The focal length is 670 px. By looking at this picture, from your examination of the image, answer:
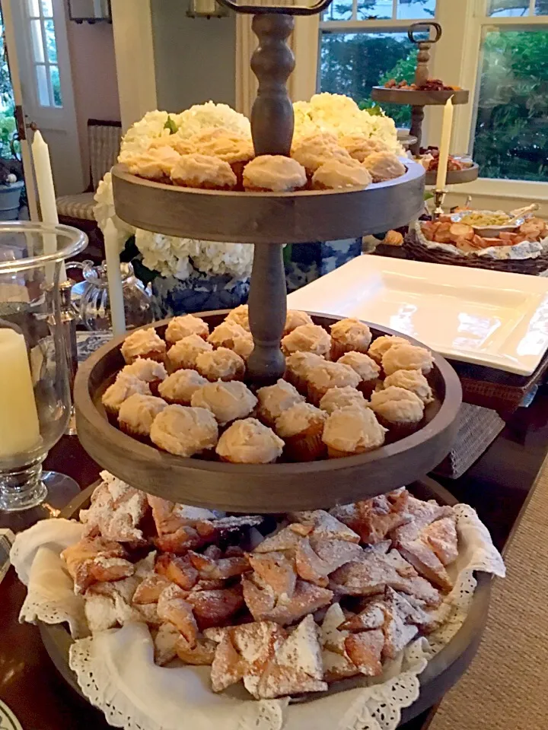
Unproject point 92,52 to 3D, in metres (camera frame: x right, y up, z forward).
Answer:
(-1.25, 2.16, 4.59)

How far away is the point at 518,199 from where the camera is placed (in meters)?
3.49

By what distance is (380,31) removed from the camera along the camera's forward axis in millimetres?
3562

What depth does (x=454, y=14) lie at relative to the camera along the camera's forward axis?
3311mm

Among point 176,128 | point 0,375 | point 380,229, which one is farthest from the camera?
point 176,128

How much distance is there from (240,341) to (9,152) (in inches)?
230

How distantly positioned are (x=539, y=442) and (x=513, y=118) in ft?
9.03

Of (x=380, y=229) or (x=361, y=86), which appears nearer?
(x=380, y=229)

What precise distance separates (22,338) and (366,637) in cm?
60

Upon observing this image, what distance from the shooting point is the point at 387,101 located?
2.20 m

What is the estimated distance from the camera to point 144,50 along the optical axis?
406 centimetres

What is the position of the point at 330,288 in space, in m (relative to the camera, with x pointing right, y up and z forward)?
(0.11, 0.15, 1.34)

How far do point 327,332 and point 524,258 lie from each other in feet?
3.00

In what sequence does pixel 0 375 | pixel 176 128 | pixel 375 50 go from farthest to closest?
pixel 375 50 → pixel 176 128 → pixel 0 375

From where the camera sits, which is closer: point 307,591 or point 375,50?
point 307,591

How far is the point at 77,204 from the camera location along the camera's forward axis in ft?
14.4

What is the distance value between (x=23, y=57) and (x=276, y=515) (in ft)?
17.1

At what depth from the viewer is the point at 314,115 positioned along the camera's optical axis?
53.1 inches

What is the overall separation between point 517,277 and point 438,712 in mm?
952

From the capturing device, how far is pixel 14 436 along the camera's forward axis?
0.92 m

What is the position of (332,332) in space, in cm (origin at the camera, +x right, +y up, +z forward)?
(7, 4, 82)

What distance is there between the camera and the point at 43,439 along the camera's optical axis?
3.13 feet

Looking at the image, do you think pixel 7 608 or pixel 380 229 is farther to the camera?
pixel 7 608
